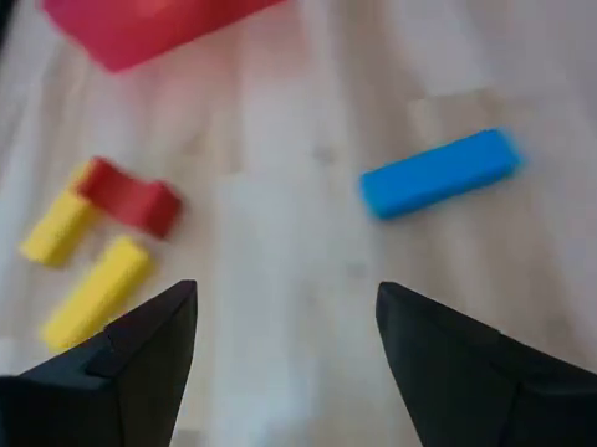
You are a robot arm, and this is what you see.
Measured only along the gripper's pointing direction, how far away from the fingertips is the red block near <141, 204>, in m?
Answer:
0.145 m
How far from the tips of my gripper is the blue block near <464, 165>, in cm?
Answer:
14.8 cm
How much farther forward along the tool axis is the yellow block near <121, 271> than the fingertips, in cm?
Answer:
11.8 cm
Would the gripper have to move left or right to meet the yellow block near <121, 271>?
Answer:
left
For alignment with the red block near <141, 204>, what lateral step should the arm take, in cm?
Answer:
left 7.9 cm
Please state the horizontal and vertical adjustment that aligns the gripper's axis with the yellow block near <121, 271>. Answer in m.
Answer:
left 0.087 m and down 0.050 m
